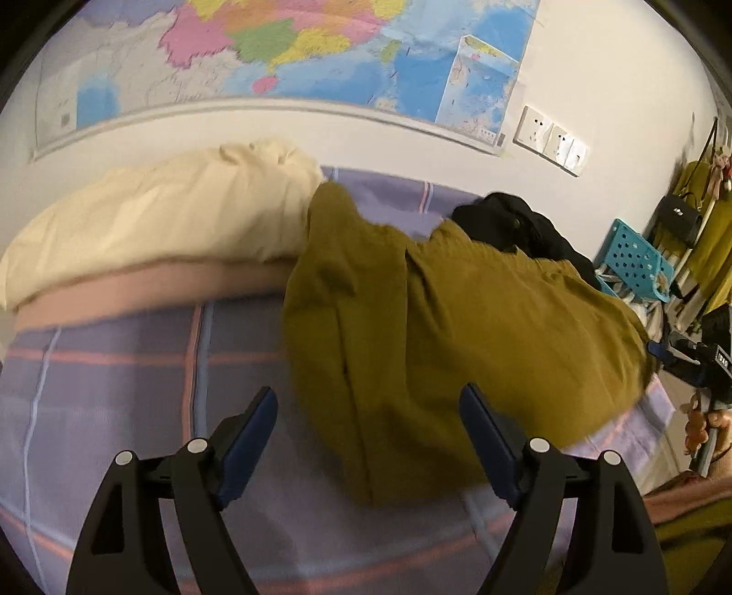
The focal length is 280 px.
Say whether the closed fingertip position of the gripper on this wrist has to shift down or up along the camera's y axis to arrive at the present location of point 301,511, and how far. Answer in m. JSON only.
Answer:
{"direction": "down", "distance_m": 0.087}

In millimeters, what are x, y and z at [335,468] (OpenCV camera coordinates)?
(-19, 102, 163)

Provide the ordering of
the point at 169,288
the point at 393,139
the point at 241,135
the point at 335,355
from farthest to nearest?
the point at 393,139
the point at 241,135
the point at 169,288
the point at 335,355

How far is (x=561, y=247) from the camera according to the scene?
0.40m

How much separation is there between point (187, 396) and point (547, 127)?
705 mm

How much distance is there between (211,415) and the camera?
167 millimetres

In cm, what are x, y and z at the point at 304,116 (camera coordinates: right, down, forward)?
(-8.8, -29.0, 33.3)

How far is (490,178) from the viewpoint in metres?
0.46

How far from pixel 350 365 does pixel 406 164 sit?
39.6 cm

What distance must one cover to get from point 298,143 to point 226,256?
26.5 cm

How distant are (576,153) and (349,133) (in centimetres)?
53.1

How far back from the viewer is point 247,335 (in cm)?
22.2

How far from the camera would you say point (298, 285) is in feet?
0.59

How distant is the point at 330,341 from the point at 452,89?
0.44m

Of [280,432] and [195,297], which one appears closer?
[280,432]

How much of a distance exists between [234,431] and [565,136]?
72.0 centimetres

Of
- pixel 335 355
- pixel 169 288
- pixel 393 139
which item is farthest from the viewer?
pixel 393 139

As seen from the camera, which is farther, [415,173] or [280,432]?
[415,173]

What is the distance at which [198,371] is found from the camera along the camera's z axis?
7.35 inches

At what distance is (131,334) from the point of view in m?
0.19

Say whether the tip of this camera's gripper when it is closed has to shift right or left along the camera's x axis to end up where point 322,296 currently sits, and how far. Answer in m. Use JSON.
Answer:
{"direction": "left", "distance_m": 0.027}

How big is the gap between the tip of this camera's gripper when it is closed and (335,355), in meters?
0.04

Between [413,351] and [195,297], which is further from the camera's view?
[195,297]

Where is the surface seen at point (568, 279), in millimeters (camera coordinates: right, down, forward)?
(286, -47, 314)

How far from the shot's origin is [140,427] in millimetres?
140

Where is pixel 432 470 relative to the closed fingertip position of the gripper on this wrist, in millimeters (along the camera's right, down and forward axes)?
(37, 51, 2)

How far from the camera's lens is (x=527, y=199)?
0.51m
